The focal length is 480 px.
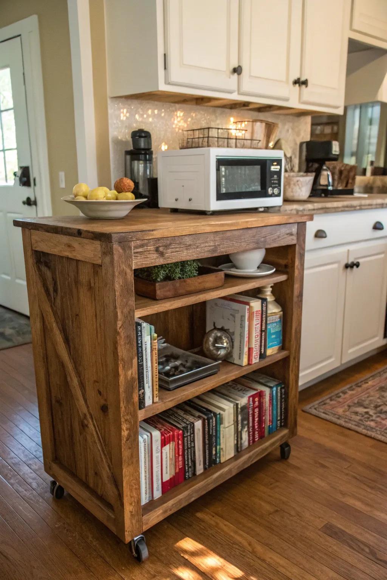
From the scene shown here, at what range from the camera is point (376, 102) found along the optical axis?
3.25m

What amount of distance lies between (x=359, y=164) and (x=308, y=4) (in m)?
1.39

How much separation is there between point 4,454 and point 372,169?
3013 mm

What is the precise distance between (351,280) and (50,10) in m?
2.32

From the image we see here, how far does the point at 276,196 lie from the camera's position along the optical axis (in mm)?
1942

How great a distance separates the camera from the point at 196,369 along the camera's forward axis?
163cm

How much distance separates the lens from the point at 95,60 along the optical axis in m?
2.10

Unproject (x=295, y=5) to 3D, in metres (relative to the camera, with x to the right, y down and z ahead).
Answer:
(0.50, -1.39, 2.36)

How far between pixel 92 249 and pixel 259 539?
3.36ft

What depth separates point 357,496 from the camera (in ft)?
5.60

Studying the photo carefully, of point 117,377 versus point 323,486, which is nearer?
point 117,377

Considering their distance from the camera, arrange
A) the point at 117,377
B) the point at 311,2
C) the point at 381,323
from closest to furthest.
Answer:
the point at 117,377
the point at 311,2
the point at 381,323

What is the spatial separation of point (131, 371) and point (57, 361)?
40cm

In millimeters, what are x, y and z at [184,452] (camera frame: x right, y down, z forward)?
(-31, 536, 1588)

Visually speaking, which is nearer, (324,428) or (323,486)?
(323,486)

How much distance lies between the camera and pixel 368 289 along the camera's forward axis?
2.68m

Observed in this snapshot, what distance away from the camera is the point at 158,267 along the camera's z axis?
147cm

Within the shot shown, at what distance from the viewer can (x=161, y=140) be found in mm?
2307

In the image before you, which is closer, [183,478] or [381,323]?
[183,478]

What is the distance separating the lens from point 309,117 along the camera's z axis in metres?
3.07

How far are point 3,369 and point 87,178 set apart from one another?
1.32 m

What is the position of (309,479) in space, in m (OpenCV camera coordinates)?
(0.43, 0.71, 1.81)

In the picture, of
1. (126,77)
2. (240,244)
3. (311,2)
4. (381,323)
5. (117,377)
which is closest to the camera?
(117,377)
